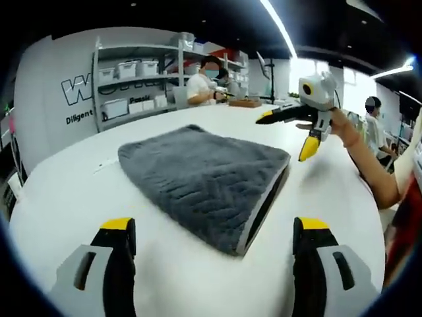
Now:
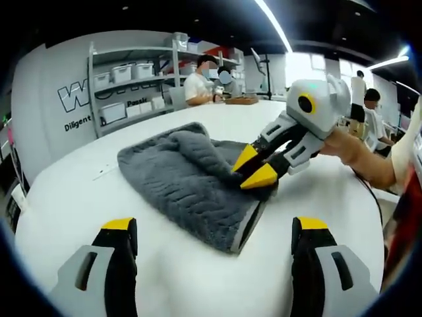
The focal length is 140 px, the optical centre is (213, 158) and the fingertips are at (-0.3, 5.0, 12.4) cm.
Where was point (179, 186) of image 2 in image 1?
[182, 182]
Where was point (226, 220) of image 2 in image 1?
[232, 220]
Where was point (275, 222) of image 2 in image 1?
[281, 222]
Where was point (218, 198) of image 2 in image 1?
[224, 196]
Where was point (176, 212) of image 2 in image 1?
[178, 210]
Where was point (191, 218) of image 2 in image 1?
[195, 217]
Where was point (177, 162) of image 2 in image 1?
[180, 157]
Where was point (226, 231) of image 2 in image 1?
[231, 232]
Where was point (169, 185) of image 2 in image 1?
[171, 181]
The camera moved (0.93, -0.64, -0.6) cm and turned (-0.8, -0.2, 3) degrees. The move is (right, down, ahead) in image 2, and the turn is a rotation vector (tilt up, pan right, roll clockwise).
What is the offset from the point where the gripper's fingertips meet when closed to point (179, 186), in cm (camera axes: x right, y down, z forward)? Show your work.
Match in image 1: (182, 182)
Lens distortion: small
With the camera's turn undone = (182, 182) rotated by (0.8, 0.2, -3) degrees = (184, 182)
Parallax in x = 184 - 179 = 5 px, too small to triangulate
Depth by eye ≈ 19.1 cm
Right of the camera ≈ -4.8 cm
Down from the camera ≈ 4.0 cm
Offset = (right, down, depth) - fingertips = (-4.8, 4.0, 19.1) - (-0.3, 5.0, 12.4) = (-4.5, -1.0, 6.7) cm
Between the fingers? no
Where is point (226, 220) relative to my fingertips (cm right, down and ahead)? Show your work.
Match in image 1: (232, 220)
Lens distortion: small
With the camera's turn undone = (232, 220) rotated by (0.8, 0.2, -3) degrees = (236, 217)
Parallax in x = 236 - 226 = 10 px
Pixels from centre = 236 - 213 = 23 px
Depth = (focal length * move right - pixels from centre * move ahead) / parallax = (140 * 0.93 - 23 * (-0.6)) / 10 = (130.2 - (-13.8)) / 10 = 144 / 10 = 14.4 cm
Right of the camera ≈ 1.4 cm
Down from the camera ≈ 6.9 cm
Offset = (right, down, depth) - fingertips = (1.4, 6.9, 14.4) - (-0.3, 5.0, 12.4) = (1.7, 1.9, 2.0) cm
Between the fingers? no
